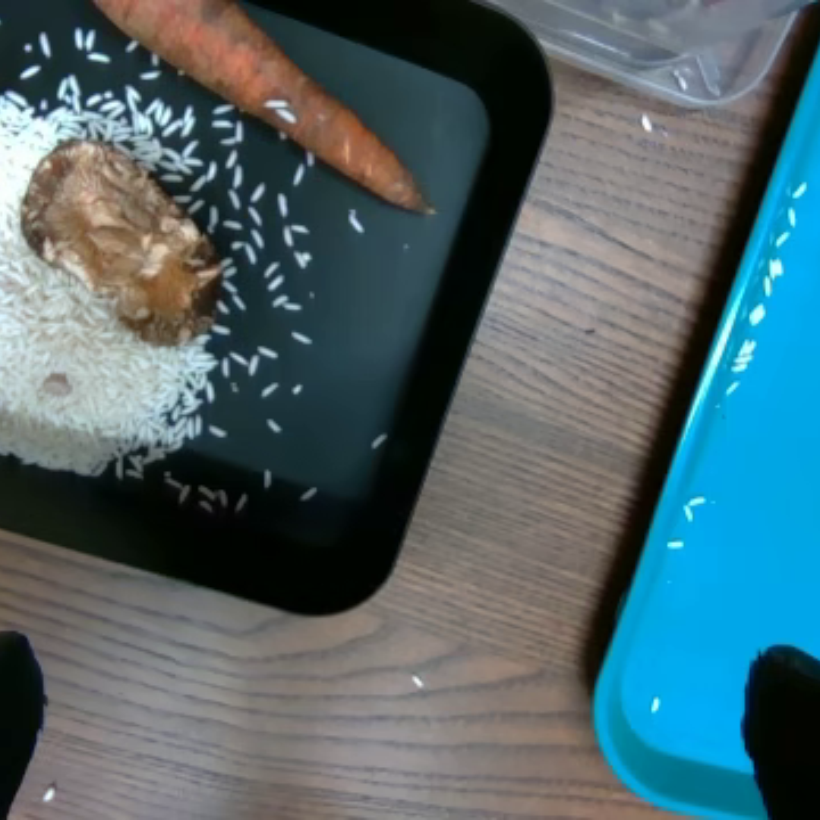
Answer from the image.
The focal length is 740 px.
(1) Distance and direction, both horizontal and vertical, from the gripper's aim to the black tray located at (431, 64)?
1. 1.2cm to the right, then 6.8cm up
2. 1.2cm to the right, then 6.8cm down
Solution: 1
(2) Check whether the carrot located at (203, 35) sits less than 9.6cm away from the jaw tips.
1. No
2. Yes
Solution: 1
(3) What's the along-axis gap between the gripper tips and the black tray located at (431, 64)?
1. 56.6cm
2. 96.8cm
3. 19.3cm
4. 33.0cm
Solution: 3
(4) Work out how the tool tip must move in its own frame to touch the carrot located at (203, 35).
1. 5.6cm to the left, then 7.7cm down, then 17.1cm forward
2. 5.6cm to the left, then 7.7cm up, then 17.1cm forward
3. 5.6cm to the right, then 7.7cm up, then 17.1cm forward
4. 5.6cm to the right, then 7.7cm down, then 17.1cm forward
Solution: 2
